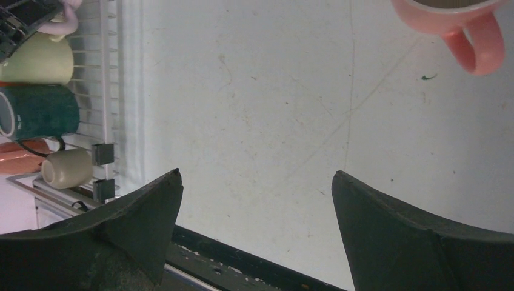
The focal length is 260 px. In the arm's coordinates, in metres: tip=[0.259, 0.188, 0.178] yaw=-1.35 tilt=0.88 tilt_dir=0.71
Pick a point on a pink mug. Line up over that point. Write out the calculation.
Pink mug: at (445, 22)
Going straight down, the gripper lands at: (330, 142)
Error right in the image ≈ 0.092 m
Error up in the image ≈ 0.093 m
Image right, in the arm's axes = (cos(yaw), sin(yaw)) = (cos(-1.35), sin(-1.35)) = (0.219, -0.976)
Image up, in the arm's axes = (-sin(yaw), cos(yaw)) = (0.976, 0.219)
Move = error right × image right + error up × image up = 0.092 × (0.219, -0.976) + 0.093 × (0.976, 0.219) = (0.111, -0.069) m
Goal = tip + move = (0.259, 0.188) + (0.111, -0.069) = (0.370, 0.119) m
Length of the move = √(0.111² + (-0.069)²) = 0.131 m
Already lined up (within 0.02 m)? 0.131 ≥ 0.02, so no
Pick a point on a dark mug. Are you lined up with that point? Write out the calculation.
Dark mug: at (40, 113)
Going straight down, the gripper lands at: (330, 142)
Error right in the image ≈ -0.420 m
Error up in the image ≈ 0.029 m
Image right, in the arm's axes = (cos(yaw), sin(yaw)) = (cos(-1.35), sin(-1.35)) = (0.219, -0.976)
Image up, in the arm's axes = (-sin(yaw), cos(yaw)) = (0.976, 0.219)
Move = error right × image right + error up × image up = -0.420 × (0.219, -0.976) + 0.029 × (0.976, 0.219) = (-0.064, 0.416) m
Goal = tip + move = (0.259, 0.188) + (-0.064, 0.416) = (0.195, 0.604) m
Length of the move = √((-0.064)² + 0.416²) = 0.421 m
Lined up (within 0.02 m)? 0.421 ≥ 0.02, so no
